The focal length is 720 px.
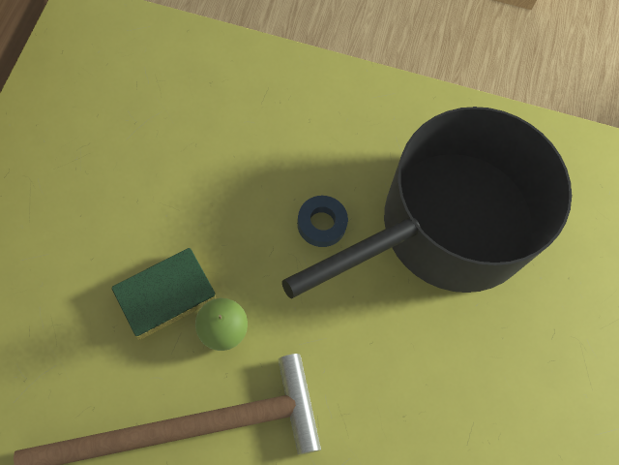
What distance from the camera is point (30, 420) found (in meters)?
0.817

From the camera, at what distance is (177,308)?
0.852 metres

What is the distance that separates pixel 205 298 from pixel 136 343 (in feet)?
0.324

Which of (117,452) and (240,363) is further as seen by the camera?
(240,363)

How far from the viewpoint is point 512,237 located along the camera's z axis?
3.078ft

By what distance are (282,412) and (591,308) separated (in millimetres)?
407

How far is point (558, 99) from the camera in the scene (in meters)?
1.873

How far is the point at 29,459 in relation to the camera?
0.779 metres

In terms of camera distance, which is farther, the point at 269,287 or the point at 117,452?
the point at 269,287

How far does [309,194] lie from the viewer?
3.102 feet

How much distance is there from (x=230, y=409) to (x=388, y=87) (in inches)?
19.25

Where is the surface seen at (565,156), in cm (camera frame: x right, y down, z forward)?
(34.4, -10.2, 99.2)

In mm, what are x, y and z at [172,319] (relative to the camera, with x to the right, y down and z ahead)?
(-163, 103, 855)

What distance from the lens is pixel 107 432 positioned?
2.627ft

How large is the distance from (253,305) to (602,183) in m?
0.492

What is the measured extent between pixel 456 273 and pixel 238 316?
0.257 meters

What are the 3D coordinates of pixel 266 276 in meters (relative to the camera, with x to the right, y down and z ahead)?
(-0.054, 0.055, 0.900)

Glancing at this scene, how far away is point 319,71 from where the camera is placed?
1015 millimetres

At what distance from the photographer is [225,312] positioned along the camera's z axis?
0.823 m

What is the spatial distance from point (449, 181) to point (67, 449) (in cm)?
57.1
